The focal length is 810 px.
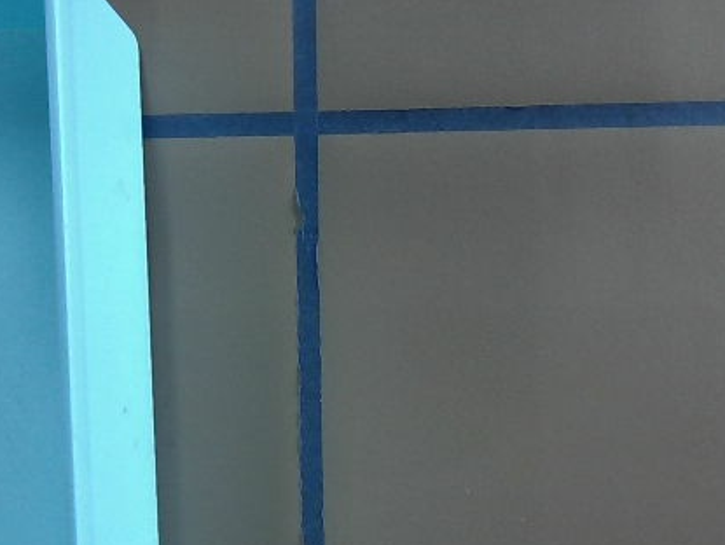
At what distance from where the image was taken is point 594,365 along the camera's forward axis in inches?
13.73

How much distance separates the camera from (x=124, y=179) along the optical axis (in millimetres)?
320

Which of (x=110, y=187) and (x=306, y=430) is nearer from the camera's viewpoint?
(x=110, y=187)

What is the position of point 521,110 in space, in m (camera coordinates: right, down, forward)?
(0.068, -0.070, 0.346)

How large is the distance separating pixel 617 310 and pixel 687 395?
0.048 meters

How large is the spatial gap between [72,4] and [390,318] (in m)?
0.175

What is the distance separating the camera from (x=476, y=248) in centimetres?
35.0

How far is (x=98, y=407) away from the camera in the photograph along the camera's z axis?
0.900 feet

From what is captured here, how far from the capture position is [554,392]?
1.149 feet

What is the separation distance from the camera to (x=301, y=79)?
351mm

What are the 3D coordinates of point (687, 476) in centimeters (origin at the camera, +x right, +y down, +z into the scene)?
(14.2, 8.9, 34.8)

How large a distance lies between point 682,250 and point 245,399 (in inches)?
7.90

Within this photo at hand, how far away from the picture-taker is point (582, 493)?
35.1 centimetres

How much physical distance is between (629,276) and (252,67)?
0.187 meters

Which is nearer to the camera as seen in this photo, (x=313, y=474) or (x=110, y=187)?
(x=110, y=187)

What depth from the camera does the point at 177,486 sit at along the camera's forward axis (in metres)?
0.361

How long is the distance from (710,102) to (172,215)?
23.7 cm

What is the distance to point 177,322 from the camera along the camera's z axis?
0.358 m

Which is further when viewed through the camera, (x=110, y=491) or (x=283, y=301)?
(x=283, y=301)

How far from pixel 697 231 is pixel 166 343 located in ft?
0.775

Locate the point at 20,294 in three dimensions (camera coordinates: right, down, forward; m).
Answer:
(-0.150, 0.010, 0.358)
